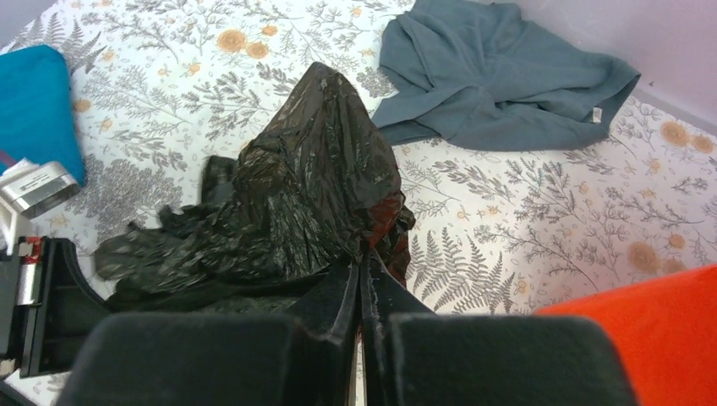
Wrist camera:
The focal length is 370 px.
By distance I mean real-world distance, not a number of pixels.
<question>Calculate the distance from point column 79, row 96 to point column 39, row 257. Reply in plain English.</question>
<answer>They're about 29.7 cm apart.</answer>
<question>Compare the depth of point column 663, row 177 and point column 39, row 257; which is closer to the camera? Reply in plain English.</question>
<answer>That would be point column 39, row 257.</answer>
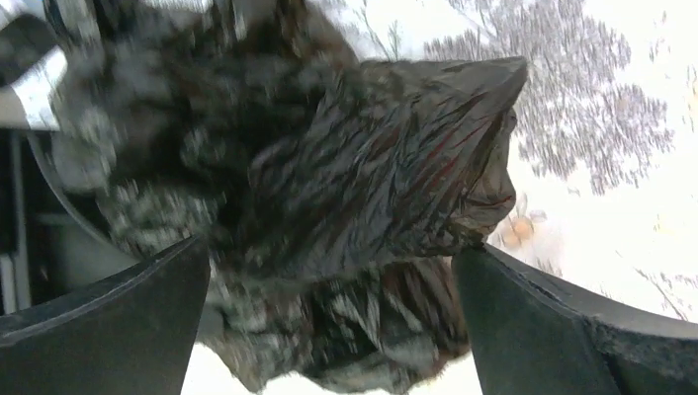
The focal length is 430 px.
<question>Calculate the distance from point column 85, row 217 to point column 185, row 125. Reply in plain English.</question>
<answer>They're about 7.4 cm apart.</answer>
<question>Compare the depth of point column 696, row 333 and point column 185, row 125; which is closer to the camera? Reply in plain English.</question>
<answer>That would be point column 696, row 333.</answer>
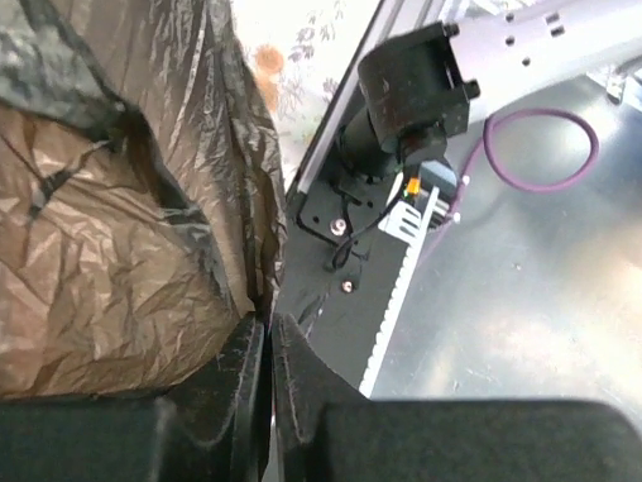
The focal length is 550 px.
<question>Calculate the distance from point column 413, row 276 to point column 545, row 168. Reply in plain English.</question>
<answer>They're about 21.7 cm apart.</answer>
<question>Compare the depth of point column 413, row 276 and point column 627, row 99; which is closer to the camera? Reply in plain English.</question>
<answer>That would be point column 413, row 276.</answer>
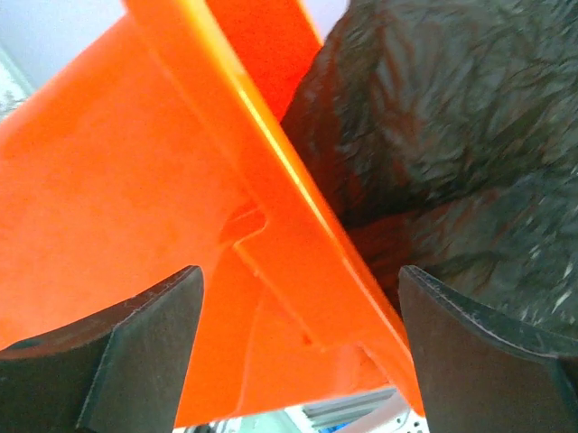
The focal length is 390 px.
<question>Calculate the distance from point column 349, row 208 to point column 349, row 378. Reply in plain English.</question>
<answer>They're about 10.1 cm apart.</answer>
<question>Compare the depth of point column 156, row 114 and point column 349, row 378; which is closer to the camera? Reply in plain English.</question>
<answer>That would be point column 156, row 114.</answer>
